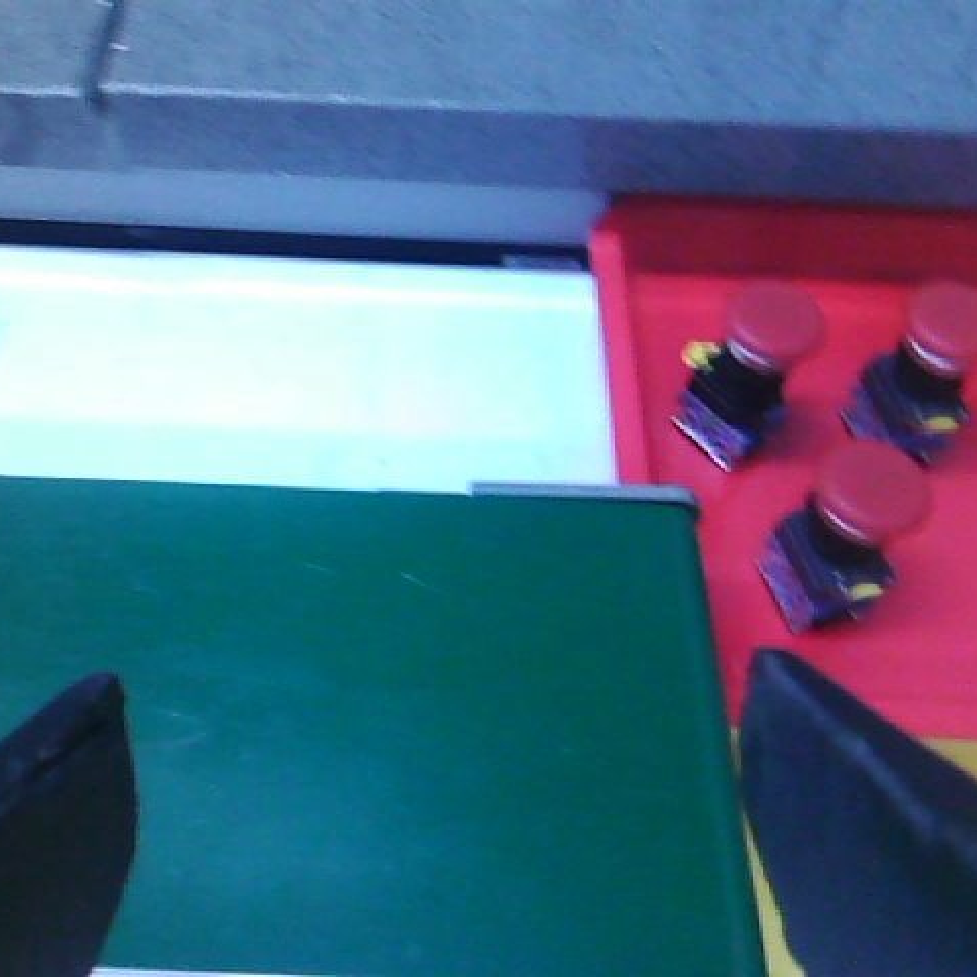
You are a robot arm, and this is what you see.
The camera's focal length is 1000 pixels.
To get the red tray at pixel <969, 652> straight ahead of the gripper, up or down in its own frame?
It's down in the gripper's frame.
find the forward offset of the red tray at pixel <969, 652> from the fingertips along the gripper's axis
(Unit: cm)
Still 24.0cm.
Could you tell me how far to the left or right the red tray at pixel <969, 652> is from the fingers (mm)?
That's 202mm right.
